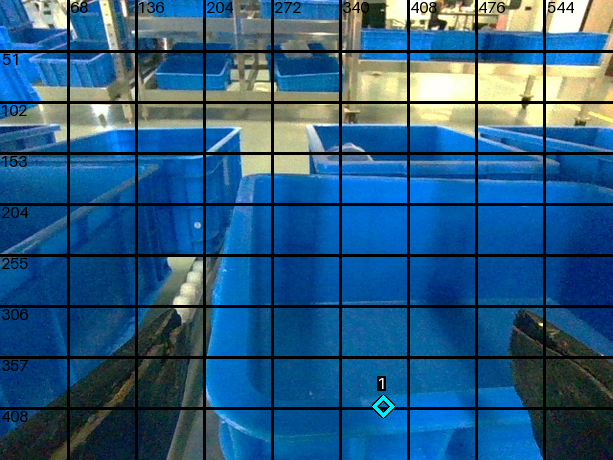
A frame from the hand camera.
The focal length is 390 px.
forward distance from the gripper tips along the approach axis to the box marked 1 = 15 mm
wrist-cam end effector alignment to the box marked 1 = right 16 mm and down 54 mm
